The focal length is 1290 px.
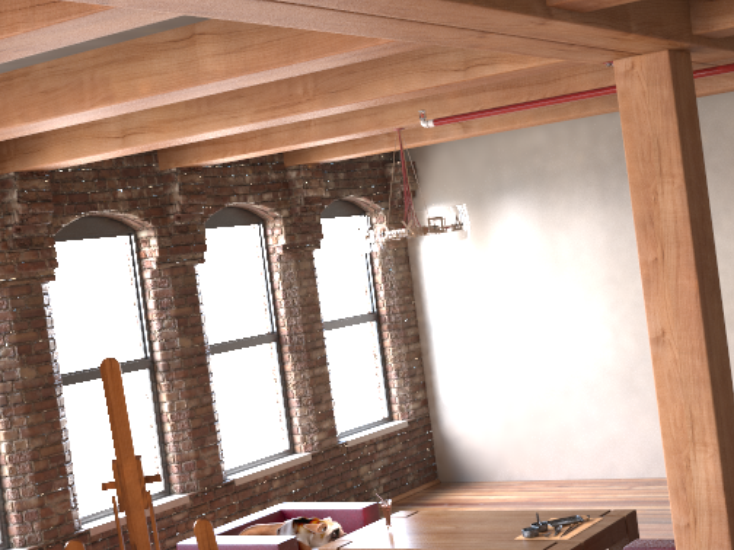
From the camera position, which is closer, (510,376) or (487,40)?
(487,40)

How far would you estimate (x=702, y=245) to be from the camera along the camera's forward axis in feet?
19.9

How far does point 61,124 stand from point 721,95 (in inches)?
239

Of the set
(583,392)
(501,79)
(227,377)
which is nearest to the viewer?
(501,79)

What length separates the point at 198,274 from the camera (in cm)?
1032

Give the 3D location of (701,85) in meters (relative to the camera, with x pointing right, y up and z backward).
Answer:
(2.35, 1.34, -8.88)

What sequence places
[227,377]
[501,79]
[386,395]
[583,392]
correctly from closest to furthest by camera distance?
[501,79]
[227,377]
[583,392]
[386,395]

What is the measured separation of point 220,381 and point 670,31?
19.1 feet

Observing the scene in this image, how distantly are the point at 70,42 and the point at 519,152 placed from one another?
7.74 metres

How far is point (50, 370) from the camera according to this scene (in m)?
8.99

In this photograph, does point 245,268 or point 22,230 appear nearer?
point 22,230

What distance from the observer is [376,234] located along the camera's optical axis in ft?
28.1

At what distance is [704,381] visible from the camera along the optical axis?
19.7 feet

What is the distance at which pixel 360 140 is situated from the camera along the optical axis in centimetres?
1063

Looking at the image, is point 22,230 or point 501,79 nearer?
point 501,79

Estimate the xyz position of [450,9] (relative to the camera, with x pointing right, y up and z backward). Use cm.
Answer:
(28, 89, -430)

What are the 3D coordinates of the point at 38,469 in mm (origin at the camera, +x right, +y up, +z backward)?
(-2144, -1278, -8842)

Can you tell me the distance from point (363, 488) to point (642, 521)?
2.86 metres

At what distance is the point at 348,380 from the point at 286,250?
1509 mm

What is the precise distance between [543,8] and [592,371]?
7.22m

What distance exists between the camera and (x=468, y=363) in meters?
12.3

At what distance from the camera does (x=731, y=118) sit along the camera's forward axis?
34.6 feet

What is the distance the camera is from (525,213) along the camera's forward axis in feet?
38.6
